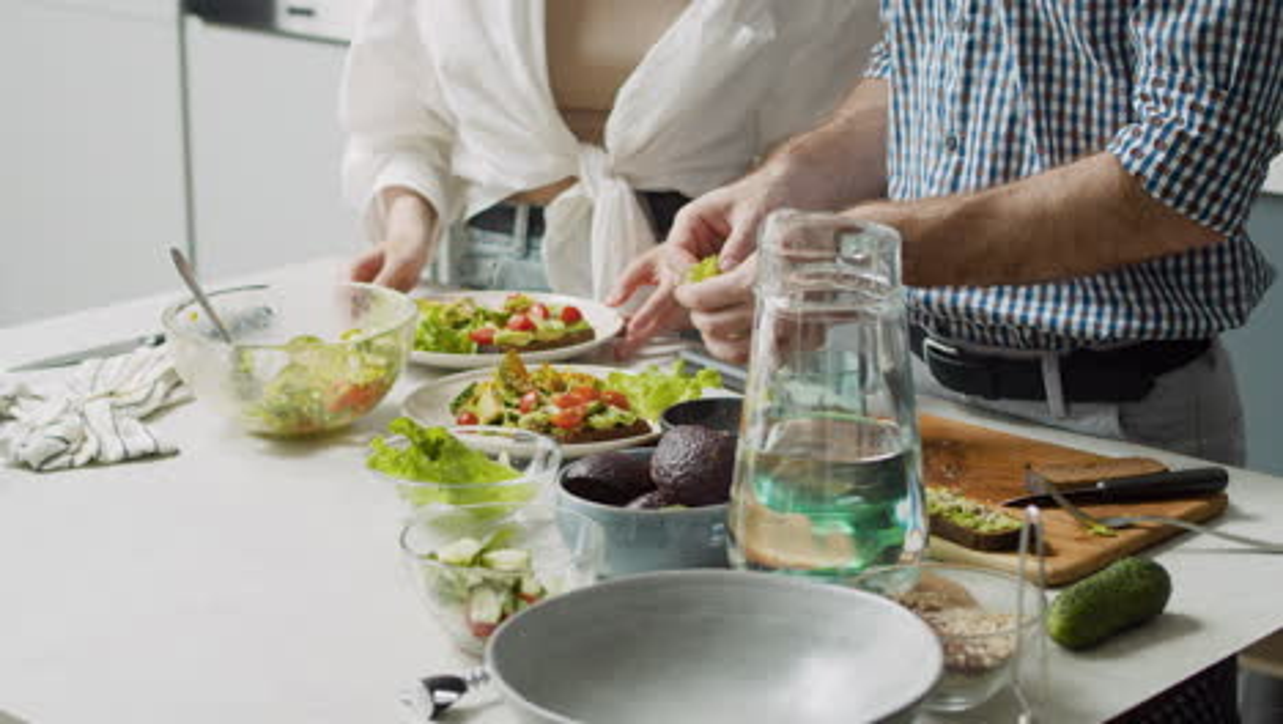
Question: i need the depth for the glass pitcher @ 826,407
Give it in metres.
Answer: 1.85 metres

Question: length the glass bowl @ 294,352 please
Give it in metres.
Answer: 0.20 metres

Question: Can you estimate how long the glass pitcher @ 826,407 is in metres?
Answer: 0.25 metres

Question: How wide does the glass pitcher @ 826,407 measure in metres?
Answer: 0.12 metres

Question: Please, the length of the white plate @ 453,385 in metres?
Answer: 0.29 metres

